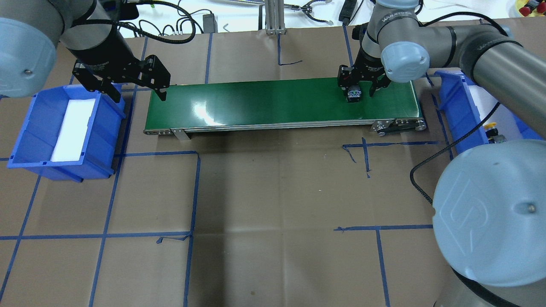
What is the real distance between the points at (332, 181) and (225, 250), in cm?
34.5
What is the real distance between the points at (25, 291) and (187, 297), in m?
0.419
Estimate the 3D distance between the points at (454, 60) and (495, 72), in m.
0.104
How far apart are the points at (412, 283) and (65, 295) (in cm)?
85.8
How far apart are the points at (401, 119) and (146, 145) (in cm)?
75.2
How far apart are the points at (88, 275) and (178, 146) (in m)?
0.409
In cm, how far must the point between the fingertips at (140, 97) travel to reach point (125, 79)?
8.5
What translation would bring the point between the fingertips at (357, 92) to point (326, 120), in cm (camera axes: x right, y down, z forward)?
-9.0, 8.1, -1.2
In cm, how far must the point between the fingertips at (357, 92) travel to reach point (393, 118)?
12.4
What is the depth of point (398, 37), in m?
0.531
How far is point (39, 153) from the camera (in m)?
0.847
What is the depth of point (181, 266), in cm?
76.2
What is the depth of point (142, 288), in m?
0.747
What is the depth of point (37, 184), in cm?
88.2
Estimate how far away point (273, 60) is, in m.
1.027
